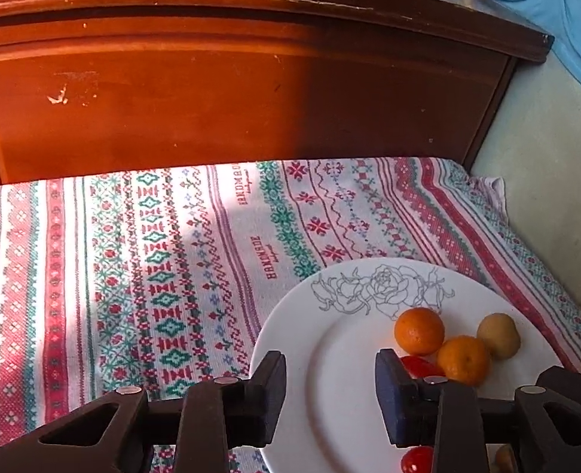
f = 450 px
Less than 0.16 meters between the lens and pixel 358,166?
No.

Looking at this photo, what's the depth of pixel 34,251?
0.258 meters.

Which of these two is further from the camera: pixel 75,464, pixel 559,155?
Pixel 559,155.

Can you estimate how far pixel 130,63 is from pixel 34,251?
0.139 meters.

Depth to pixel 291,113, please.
0.337 meters.

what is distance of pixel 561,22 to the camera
0.307 meters.

